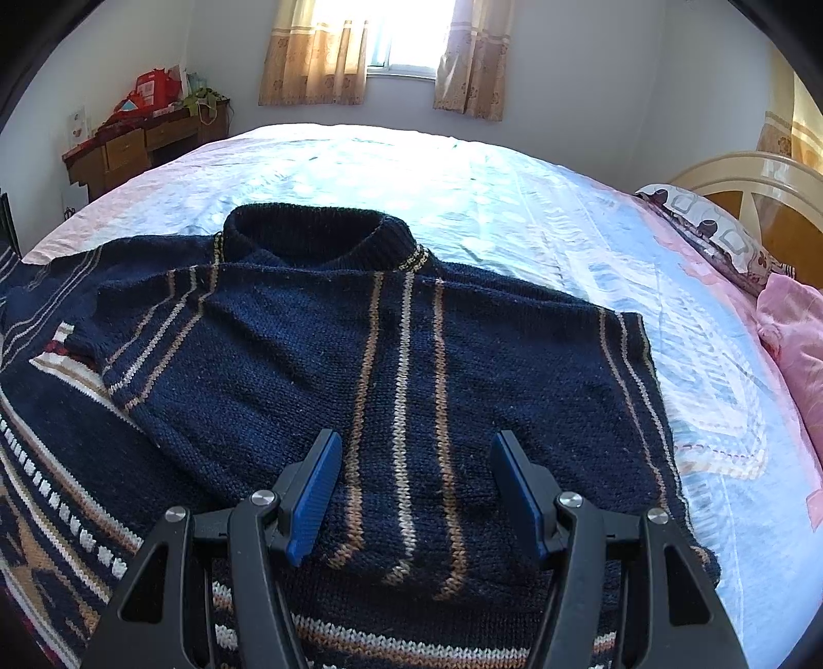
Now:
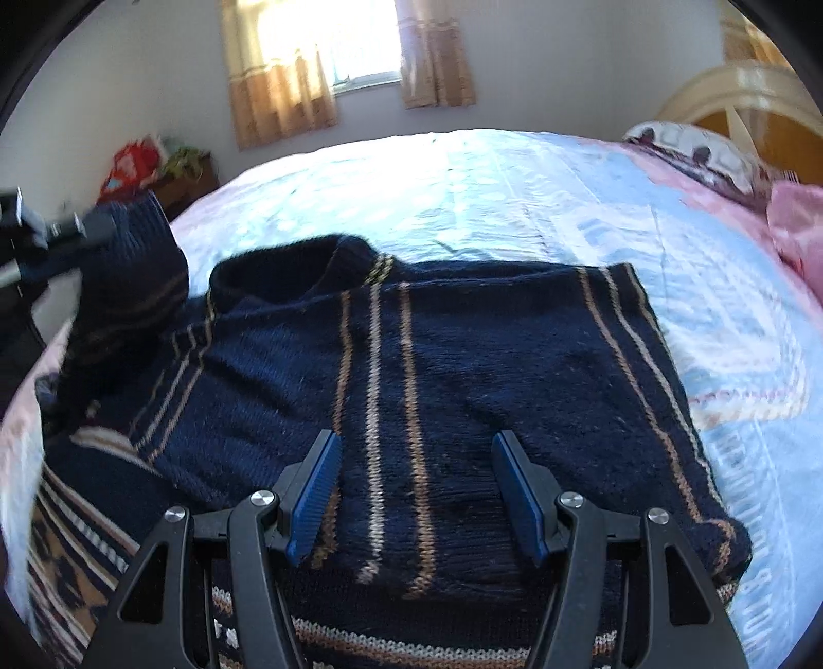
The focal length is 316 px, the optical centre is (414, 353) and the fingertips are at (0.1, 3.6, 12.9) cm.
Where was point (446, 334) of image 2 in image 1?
[476, 341]
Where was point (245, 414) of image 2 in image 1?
[252, 377]
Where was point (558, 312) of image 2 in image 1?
[577, 343]
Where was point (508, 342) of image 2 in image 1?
[534, 362]
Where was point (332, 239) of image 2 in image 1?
[372, 215]
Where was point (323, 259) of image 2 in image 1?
[358, 233]
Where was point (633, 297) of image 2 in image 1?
[640, 346]
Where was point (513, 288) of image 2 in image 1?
[540, 312]
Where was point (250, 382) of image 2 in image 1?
[262, 342]
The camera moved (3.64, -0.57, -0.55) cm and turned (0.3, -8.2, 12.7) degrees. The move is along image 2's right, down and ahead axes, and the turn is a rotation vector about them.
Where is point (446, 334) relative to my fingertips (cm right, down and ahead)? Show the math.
In image 1: (476, 341)
Lens distortion: small
Without the rotation = (476, 341) rotated by (-0.3, 8.2, -12.7) degrees = (520, 323)
Disparity in x = 520 − 446 = 74 px
Pixels from centre = 520 − 414 = 106 px
Depth = (focal length × move right − pixels from centre × move ahead) ÷ disparity = (316 × 3.64 − 106 × (-0.55)) ÷ 74 = (1150.24 − (-58.3)) ÷ 74 = 1208.54 ÷ 74 = 16.3 cm
Right of the camera = (x − centre x) × depth ÷ focal length = (446 − 414) × 16.3 ÷ 316 = 1.7 cm
Down from the camera = (y − centre y) × depth ÷ focal length = (334 − 353) × 16.3 ÷ 316 = -1.0 cm
Offset = (right, down, depth) − fingertips = (1.7, -1.0, 16.3) − (0.1, 3.6, 12.9) = (1.6, -4.6, 3.4) cm
Would closing now pinch that exact spot? no
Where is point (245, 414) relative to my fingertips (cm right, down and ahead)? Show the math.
In image 1: (252, 377)
Lens distortion: too large to triangulate
Depth by eye ≈ 14.0 cm
Right of the camera ≈ -8.5 cm
Down from the camera ≈ 3.0 cm
Offset = (right, down, depth) − fingertips = (-8.5, 3.0, 14.0) − (0.1, 3.6, 12.9) = (-8.6, -0.6, 1.1) cm
Would closing now pinch that exact spot? no
